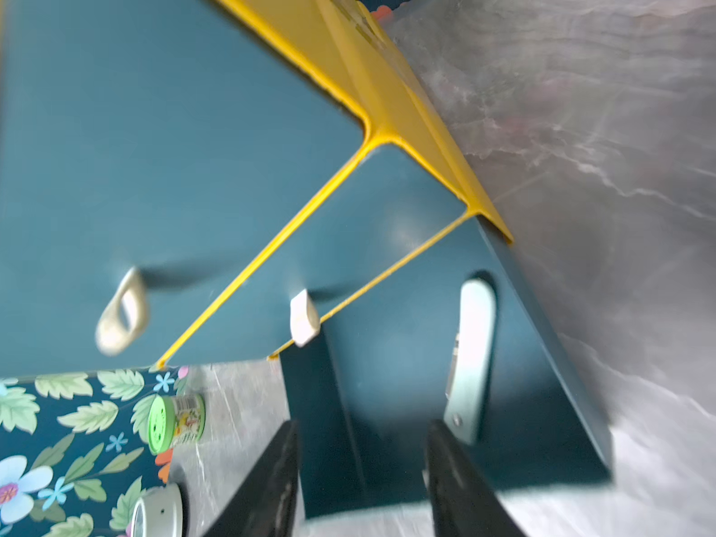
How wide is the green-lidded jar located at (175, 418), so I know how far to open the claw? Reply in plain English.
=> The green-lidded jar located at (175, 418): about 3.2 inches.
